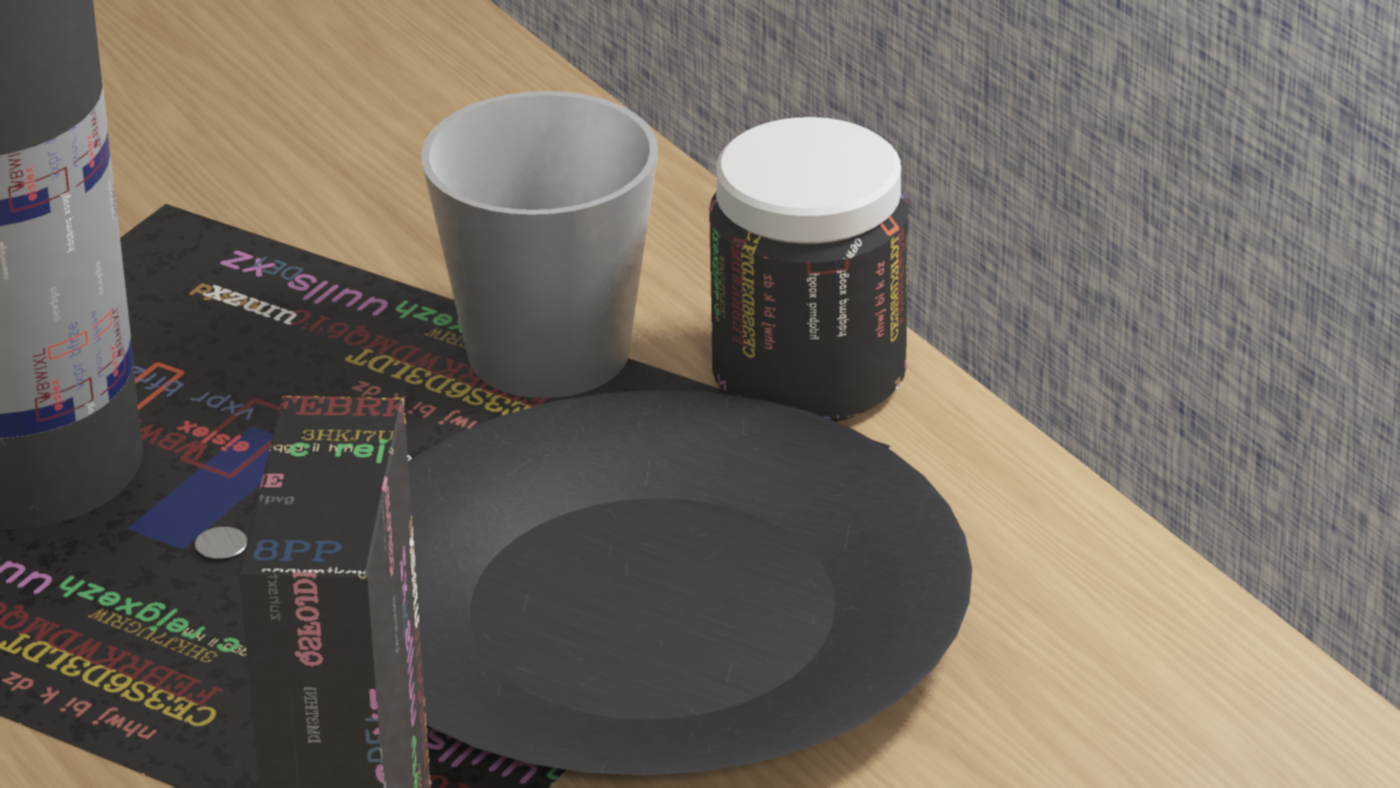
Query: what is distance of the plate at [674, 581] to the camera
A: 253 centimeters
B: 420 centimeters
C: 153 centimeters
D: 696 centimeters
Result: C: 153 centimeters
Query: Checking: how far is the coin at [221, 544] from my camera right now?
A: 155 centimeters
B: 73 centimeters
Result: A: 155 centimeters
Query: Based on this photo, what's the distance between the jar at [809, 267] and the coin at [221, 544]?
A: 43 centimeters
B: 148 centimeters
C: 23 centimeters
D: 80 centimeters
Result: C: 23 centimeters
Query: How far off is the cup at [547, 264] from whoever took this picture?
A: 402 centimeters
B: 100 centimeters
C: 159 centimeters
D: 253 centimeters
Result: C: 159 centimeters
